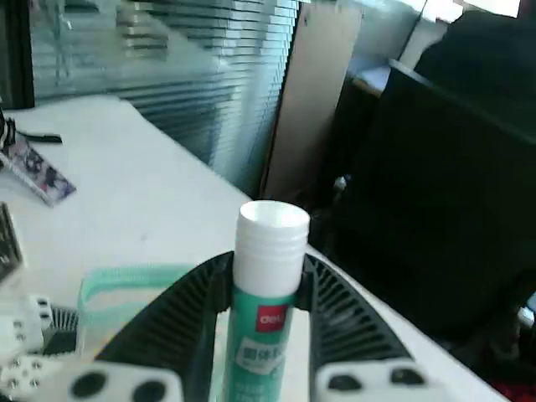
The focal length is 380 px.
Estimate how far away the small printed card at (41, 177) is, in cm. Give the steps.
Actual size: about 10.1 cm
Edges: (7, 144), (63, 199)
Size in the image = sqrt((63 - 7)^2 + (199 - 144)^2) = 78 px
Distance = focal length * actual size / size in the image = 380 * 10.1 / 78 = 49.2 cm
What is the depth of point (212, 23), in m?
0.929
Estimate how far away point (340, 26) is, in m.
1.214
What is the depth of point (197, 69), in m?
0.966
